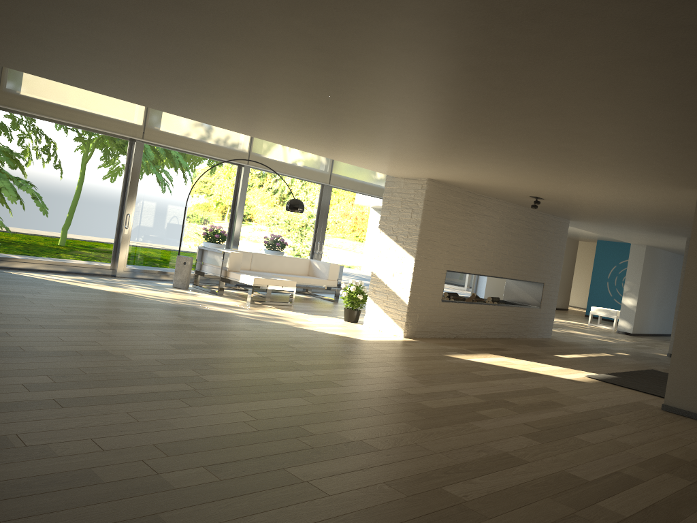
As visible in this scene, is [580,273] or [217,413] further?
[580,273]

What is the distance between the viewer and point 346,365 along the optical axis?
5140 millimetres

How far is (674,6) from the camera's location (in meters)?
1.97

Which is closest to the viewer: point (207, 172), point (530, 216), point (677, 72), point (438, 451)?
point (677, 72)

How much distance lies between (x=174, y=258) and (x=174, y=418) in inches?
271

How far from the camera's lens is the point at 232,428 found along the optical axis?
122 inches

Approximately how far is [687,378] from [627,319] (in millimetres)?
8330

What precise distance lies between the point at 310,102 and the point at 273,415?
2109 mm

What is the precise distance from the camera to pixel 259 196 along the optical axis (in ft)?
34.6

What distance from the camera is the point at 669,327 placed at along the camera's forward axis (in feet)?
47.1

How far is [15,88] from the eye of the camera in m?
7.71

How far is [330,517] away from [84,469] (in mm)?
976

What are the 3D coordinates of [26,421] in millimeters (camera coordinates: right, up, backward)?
(-1472, -767, -2756)

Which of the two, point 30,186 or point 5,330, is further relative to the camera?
point 30,186

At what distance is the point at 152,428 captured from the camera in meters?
2.92

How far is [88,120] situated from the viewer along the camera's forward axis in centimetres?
838

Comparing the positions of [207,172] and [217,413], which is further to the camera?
[207,172]

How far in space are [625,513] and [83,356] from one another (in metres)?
3.38

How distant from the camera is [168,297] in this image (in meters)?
7.75

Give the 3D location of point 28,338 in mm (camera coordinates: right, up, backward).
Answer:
(-2305, -613, -4354)

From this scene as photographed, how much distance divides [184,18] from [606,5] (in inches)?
72.2

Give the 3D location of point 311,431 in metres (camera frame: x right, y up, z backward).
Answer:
(-0.20, -0.95, -3.24)

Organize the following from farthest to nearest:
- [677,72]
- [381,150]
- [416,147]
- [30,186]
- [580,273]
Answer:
1. [580,273]
2. [30,186]
3. [381,150]
4. [416,147]
5. [677,72]
